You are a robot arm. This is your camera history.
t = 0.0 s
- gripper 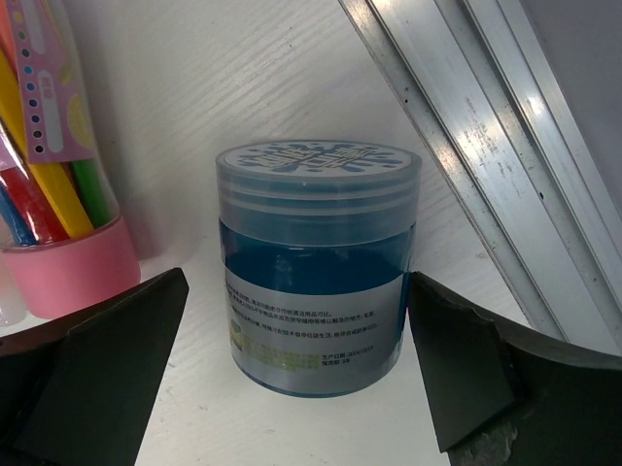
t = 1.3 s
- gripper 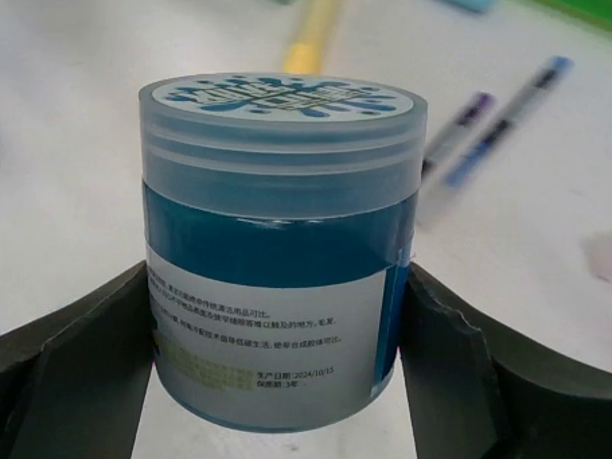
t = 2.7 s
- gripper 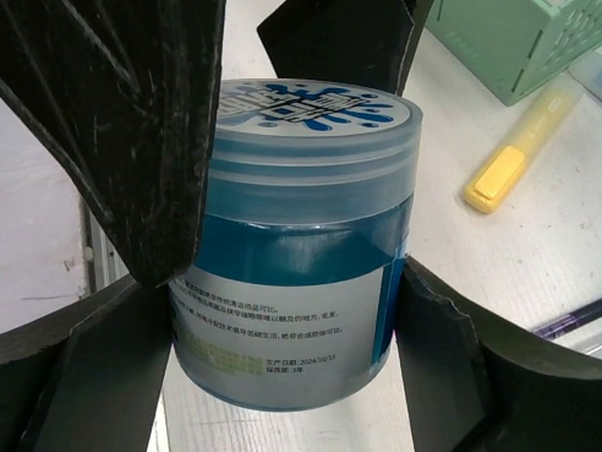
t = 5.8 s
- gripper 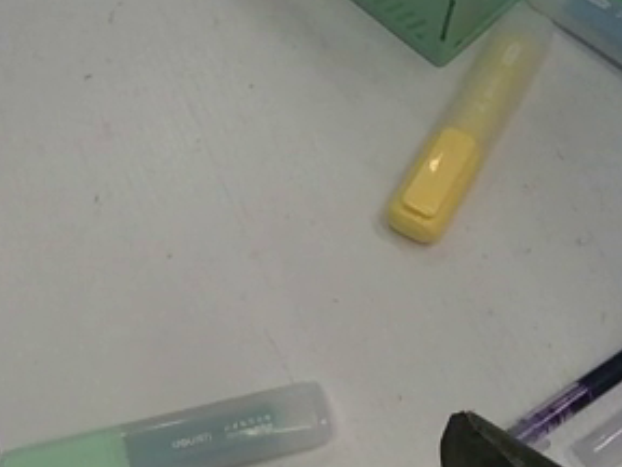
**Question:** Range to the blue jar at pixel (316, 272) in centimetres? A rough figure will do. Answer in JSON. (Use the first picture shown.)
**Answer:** {"answer_cm": 10}

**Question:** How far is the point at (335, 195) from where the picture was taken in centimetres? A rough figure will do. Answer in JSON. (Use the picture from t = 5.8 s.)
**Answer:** {"answer_cm": 35}

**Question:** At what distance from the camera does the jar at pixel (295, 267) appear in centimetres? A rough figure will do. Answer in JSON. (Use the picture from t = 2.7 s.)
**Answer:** {"answer_cm": 10}

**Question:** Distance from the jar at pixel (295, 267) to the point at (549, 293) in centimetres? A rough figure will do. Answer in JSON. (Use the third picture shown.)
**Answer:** {"answer_cm": 25}

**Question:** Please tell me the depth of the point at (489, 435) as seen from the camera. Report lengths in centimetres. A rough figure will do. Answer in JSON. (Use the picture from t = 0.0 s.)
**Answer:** {"answer_cm": 8}

